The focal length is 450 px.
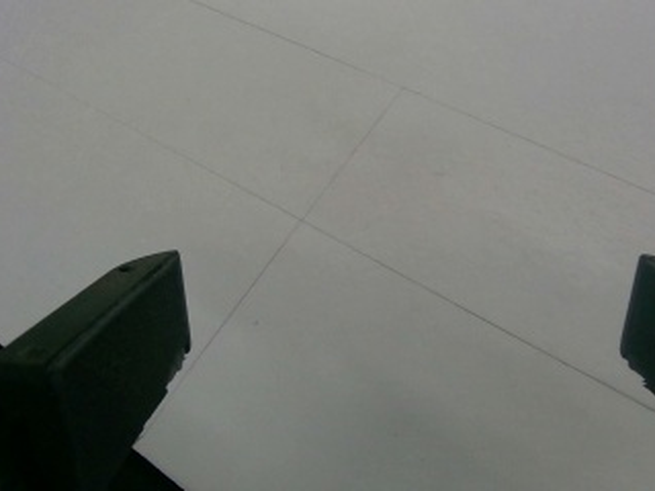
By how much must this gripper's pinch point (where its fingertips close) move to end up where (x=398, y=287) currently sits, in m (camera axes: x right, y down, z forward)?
(0.012, 0.011, 0.073)

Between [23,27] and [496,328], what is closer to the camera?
[496,328]

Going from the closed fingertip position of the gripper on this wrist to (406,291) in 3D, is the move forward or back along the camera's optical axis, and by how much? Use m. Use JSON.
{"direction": "forward", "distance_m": 0.072}

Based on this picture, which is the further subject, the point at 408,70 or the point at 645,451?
the point at 408,70

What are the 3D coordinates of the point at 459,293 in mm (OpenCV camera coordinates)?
(55, 20, 180)

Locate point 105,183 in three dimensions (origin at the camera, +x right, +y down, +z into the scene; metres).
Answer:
(-0.106, -0.030, 0.222)

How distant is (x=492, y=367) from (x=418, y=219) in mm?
70

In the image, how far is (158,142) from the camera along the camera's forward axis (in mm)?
230

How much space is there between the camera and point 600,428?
0.153 metres

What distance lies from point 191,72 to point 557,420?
0.799 feet

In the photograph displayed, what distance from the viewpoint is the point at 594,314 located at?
6.73 inches

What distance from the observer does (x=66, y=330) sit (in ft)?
0.209

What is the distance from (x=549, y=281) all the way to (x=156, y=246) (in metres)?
0.171

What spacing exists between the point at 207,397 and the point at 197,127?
134 millimetres

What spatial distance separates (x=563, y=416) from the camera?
157mm

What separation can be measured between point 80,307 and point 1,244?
0.592 feet

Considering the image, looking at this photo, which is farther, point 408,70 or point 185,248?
point 408,70

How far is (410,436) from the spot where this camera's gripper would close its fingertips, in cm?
8.1

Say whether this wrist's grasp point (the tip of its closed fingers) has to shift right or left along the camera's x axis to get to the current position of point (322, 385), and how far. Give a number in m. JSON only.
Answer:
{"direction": "left", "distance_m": 0.019}

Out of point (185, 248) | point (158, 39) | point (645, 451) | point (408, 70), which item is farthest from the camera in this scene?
point (158, 39)

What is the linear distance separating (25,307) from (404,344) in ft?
0.525

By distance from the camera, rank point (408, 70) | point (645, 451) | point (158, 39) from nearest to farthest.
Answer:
1. point (645, 451)
2. point (408, 70)
3. point (158, 39)

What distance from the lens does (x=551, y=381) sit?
16.2 cm

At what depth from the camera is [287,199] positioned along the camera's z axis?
0.684ft

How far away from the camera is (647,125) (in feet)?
0.679

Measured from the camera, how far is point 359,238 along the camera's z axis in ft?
0.644

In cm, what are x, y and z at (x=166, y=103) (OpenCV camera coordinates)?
(-8.4, -7.5, 24.1)
